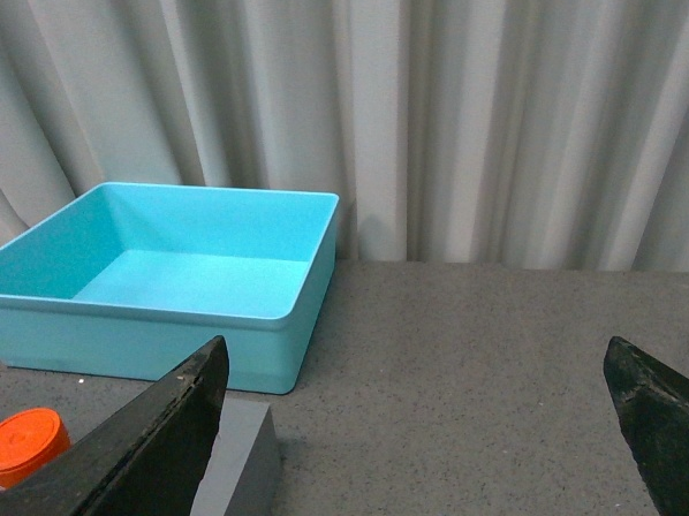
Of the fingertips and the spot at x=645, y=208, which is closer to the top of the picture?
The spot at x=645, y=208 is closer to the top edge than the fingertips.

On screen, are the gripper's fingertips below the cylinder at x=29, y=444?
No.

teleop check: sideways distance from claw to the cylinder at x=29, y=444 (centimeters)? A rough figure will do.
22 centimeters left, more or less.

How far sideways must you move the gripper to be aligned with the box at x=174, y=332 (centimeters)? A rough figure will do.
17 centimeters left, roughly.

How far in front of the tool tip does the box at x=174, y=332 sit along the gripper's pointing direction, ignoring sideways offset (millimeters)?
Looks like 221 millimeters.

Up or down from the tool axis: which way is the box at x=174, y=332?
Move the gripper down.

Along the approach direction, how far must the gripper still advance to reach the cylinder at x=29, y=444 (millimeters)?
That'd be 107 millimeters.

